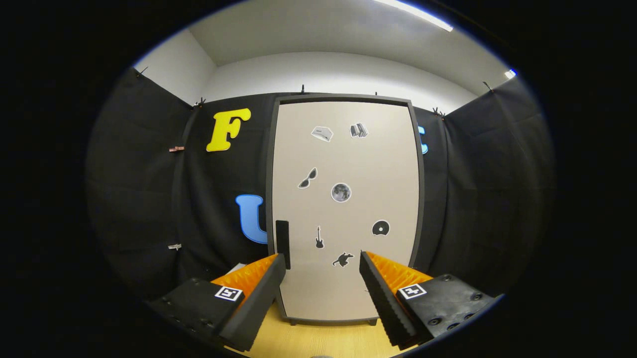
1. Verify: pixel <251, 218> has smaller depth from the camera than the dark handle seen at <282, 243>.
Nope
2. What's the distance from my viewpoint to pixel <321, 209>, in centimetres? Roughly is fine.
36 centimetres
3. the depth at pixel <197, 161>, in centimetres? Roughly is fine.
77 centimetres
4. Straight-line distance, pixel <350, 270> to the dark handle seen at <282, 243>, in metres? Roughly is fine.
0.18 metres
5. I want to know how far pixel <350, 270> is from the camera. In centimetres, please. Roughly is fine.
34 centimetres
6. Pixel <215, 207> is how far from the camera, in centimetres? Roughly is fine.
78 centimetres
